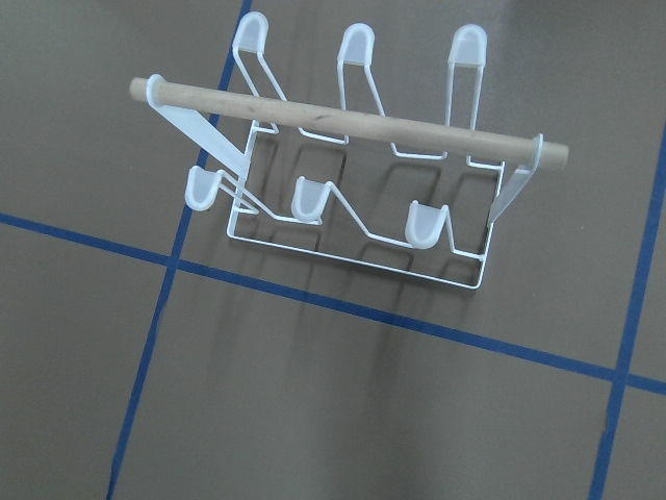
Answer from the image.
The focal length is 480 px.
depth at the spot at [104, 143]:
19 inches.
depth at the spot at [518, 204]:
16 inches.
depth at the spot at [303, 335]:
17 inches.
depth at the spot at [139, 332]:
18 inches.
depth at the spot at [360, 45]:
11 inches.
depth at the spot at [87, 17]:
20 inches.
